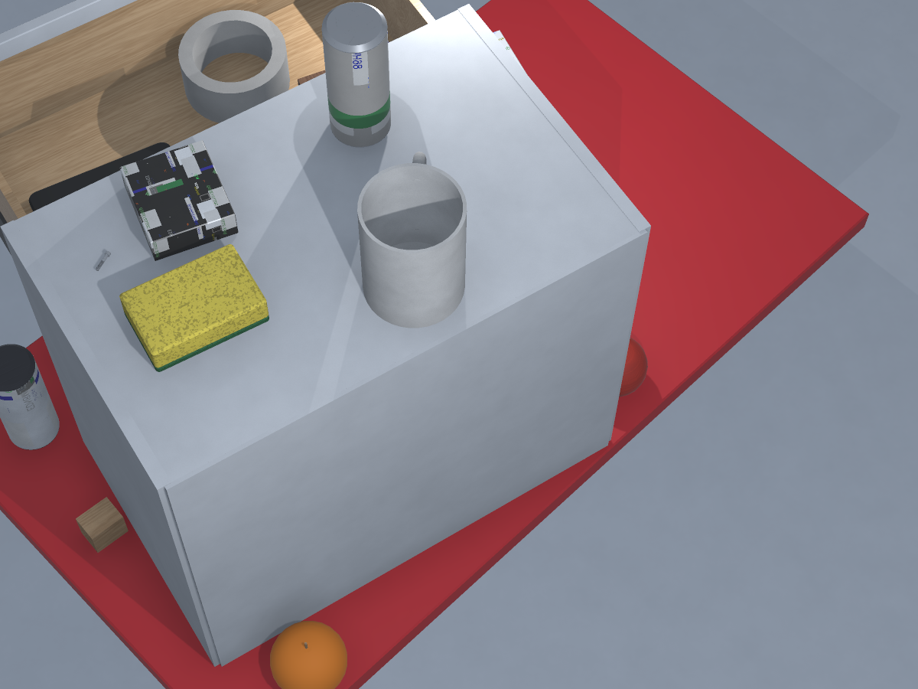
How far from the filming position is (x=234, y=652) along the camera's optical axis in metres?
1.669

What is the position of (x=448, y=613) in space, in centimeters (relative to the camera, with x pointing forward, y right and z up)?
(250.8, -1.5, -38.9)

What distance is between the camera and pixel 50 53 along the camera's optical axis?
1609 millimetres

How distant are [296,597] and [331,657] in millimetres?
69

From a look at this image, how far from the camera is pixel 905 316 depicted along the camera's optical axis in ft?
9.086

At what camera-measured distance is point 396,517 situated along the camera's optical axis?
163.6 centimetres

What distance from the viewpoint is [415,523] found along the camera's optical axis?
1.673 metres

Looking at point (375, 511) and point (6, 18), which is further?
point (6, 18)

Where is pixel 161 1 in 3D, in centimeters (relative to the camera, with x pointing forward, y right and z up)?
(163.8, -28.1, 32.3)

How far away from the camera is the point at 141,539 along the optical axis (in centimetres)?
172.6

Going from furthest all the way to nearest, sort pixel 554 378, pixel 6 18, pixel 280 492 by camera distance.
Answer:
pixel 6 18 → pixel 554 378 → pixel 280 492

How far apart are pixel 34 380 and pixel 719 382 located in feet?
4.262

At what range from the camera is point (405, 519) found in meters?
1.651

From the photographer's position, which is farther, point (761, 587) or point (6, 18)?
point (6, 18)

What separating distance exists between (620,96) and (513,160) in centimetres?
57.1

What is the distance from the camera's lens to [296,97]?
1530 millimetres

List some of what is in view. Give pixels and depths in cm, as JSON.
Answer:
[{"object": "can", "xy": [25, 400], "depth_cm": 170.5}]

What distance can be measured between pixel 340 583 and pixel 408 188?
47.2 cm
